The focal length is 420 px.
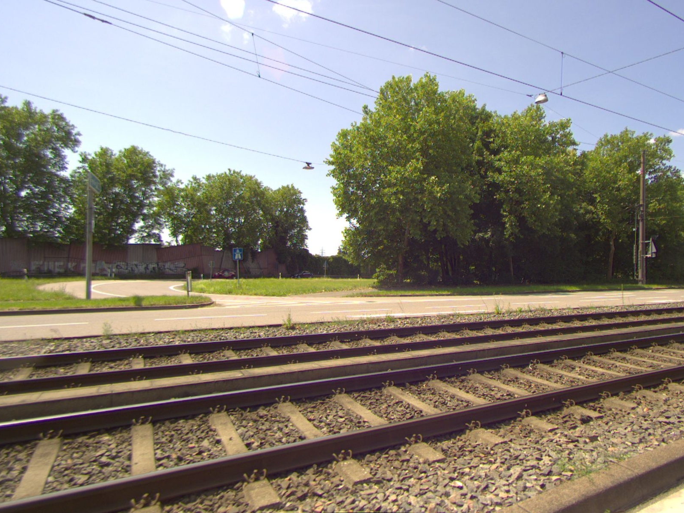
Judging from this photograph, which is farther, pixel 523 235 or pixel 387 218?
pixel 523 235

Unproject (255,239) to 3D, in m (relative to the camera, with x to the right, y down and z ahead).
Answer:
(-14.57, -2.73, 72.17)

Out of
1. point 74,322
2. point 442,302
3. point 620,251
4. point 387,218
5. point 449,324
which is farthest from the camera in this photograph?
point 620,251

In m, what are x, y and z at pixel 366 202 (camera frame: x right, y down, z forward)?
(1.82, -3.77, 30.59)

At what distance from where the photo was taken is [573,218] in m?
37.3

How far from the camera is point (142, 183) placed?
196 ft

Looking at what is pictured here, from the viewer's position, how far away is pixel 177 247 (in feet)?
206

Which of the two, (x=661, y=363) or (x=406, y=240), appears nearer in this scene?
(x=661, y=363)

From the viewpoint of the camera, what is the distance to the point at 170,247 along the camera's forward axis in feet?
204

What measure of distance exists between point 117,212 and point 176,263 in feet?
36.0

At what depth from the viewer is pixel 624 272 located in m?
47.2

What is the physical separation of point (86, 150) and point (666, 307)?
58529mm

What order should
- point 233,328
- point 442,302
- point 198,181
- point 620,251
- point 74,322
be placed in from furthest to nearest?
point 198,181, point 620,251, point 442,302, point 74,322, point 233,328

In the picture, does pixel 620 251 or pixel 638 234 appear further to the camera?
pixel 620 251

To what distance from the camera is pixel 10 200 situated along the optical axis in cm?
4641

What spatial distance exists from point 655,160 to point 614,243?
8.65 metres

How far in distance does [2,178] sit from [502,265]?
5495 centimetres

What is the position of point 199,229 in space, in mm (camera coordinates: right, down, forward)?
(-21277, -3847, 64782)

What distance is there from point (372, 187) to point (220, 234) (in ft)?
146

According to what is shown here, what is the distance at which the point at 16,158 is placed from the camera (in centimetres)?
4714

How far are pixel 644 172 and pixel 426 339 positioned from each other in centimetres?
4206

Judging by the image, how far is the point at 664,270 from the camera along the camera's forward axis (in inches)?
1724

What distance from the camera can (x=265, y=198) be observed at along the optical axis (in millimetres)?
77066
